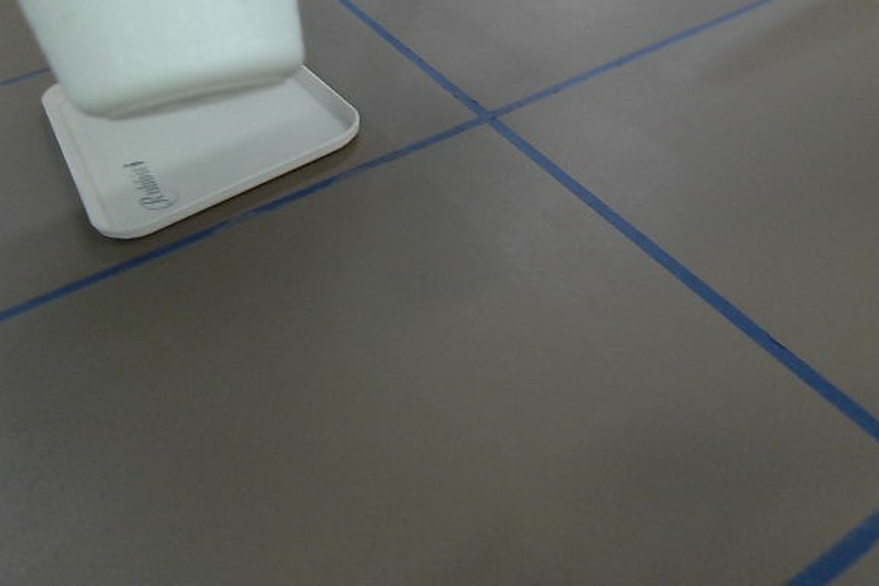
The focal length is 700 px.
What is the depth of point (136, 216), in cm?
53.3
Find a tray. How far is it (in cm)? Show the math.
Position in the image: (246, 146)
Endpoints: (65, 163), (348, 144)
Size in pixels = sqrt((348 - 65)^2 + (163 - 144)^2) = 284 px
True size ≈ 24.1 cm
Distance = focal length * true size / size in pixels = 700 * 24.1 / 284 = 59.4 cm
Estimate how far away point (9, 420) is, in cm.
40.3
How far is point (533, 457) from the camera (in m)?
0.35
